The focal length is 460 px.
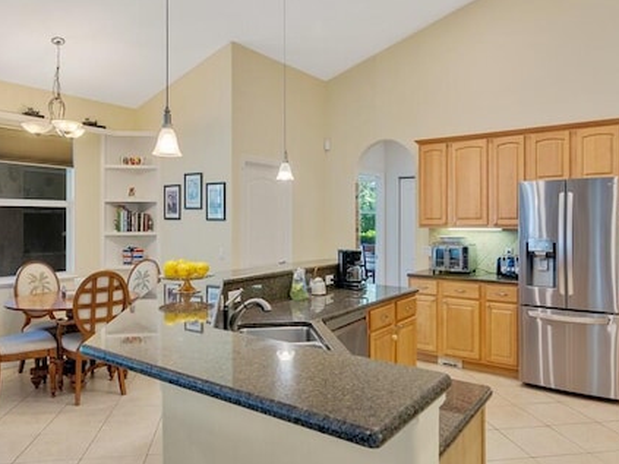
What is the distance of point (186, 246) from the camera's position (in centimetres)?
500

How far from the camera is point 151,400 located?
376cm

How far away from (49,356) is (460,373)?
370 cm

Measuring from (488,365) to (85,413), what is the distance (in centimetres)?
354

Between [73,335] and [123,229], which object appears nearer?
[73,335]

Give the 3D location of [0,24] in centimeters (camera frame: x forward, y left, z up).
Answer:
(357, 252, 170)

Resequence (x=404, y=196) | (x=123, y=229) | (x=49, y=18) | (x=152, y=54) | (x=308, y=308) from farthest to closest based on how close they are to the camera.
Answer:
(x=404, y=196) → (x=123, y=229) → (x=152, y=54) → (x=49, y=18) → (x=308, y=308)

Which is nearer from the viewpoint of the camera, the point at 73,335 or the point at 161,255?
the point at 73,335

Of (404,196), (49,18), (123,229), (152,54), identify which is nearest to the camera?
(49,18)

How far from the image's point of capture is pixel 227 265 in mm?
4668

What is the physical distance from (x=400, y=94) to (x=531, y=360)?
313 cm

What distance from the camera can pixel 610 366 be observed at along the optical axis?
12.4 ft

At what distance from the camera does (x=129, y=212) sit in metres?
5.37

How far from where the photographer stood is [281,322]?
2.56m

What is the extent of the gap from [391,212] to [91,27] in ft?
15.9

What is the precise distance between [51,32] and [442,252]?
423 centimetres

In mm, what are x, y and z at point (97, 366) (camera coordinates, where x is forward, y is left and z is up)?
(4483, 2077, -1307)

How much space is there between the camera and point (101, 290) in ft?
12.1

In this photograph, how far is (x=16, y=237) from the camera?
4718mm

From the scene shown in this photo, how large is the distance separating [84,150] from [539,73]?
4.92 metres

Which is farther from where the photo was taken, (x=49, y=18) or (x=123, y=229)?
(x=123, y=229)

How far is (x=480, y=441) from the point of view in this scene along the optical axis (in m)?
1.57

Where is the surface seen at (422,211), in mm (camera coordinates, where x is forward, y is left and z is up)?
(5027, -1233, 233)
